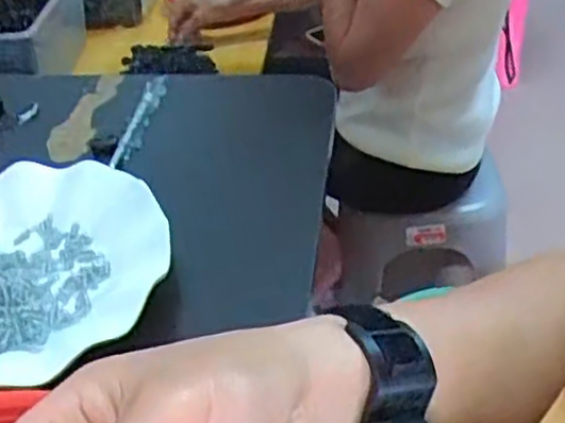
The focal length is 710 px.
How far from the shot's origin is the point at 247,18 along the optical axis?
115.1 cm

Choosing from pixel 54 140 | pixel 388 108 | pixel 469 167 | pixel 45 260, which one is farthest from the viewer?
pixel 469 167

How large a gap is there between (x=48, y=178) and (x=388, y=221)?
696 millimetres

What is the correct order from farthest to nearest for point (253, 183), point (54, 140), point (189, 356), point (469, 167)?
point (469, 167) > point (253, 183) > point (54, 140) > point (189, 356)

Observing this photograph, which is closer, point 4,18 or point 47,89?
point 47,89

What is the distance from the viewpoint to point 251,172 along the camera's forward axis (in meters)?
0.68

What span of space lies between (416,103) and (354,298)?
33.4 cm

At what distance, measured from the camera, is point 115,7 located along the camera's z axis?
1135 mm

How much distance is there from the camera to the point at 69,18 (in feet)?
3.52

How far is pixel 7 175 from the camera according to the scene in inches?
18.31

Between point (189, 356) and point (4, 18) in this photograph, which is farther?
point (4, 18)

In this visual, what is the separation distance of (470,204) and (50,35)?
27.56 inches

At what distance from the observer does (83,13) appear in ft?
3.55

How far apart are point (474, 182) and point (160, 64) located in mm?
516

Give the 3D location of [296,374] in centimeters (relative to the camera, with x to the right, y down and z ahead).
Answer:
(0.5, 6.0, 26.3)

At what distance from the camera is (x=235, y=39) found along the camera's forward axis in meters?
1.17

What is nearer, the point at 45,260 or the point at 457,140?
the point at 45,260

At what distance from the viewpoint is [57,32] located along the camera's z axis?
108.3 centimetres

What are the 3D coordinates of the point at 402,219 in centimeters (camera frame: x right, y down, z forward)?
(18.2, 1.2, 109.6)

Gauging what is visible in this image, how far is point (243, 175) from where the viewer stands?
678 millimetres

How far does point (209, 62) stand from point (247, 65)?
12.3cm

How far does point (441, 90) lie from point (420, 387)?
2.246 ft

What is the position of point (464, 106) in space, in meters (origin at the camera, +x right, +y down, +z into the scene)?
(0.241, -0.139, 0.958)
